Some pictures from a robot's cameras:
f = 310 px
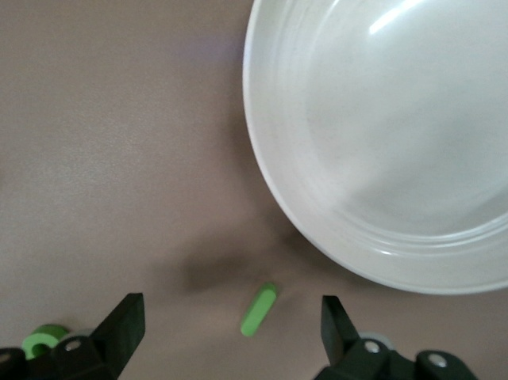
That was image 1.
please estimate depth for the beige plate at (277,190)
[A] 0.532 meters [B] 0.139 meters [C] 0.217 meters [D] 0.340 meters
B
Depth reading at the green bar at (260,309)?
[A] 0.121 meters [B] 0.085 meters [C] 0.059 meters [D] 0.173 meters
D
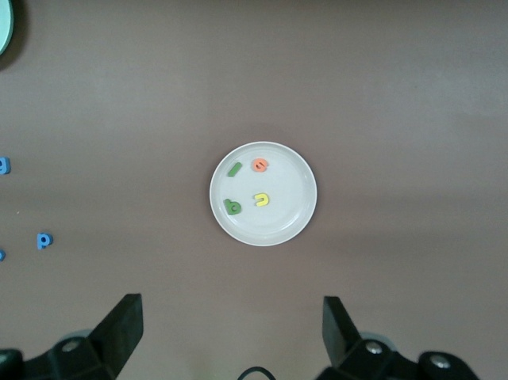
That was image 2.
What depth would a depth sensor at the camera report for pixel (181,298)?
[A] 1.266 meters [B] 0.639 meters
B
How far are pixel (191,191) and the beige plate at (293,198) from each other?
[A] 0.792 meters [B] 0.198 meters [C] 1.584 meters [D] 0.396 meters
B
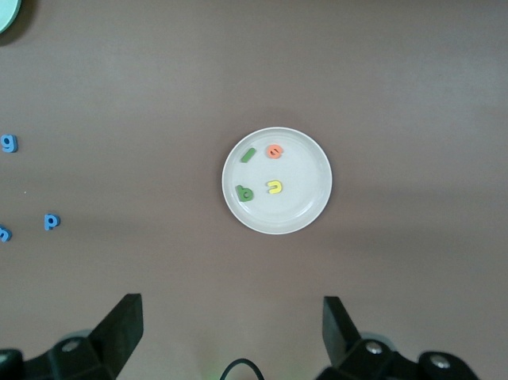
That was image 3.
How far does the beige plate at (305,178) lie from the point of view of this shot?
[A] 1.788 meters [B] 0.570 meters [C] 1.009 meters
B
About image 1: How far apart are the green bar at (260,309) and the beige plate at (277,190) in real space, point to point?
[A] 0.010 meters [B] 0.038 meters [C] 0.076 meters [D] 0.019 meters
C
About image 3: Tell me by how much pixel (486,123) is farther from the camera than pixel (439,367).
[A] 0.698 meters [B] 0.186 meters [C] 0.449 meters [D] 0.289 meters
C
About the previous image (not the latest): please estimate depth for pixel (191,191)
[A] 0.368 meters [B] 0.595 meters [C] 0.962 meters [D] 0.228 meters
B
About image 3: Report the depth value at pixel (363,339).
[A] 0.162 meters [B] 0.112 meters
B
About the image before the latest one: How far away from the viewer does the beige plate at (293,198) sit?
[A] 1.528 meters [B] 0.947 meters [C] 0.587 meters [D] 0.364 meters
C
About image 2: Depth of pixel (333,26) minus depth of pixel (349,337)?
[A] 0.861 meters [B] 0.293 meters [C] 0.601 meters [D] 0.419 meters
D
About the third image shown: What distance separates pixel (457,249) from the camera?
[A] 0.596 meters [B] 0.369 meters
A
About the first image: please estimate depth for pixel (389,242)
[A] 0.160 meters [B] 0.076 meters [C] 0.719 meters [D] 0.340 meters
A
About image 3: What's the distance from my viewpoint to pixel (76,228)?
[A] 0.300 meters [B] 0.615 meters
B
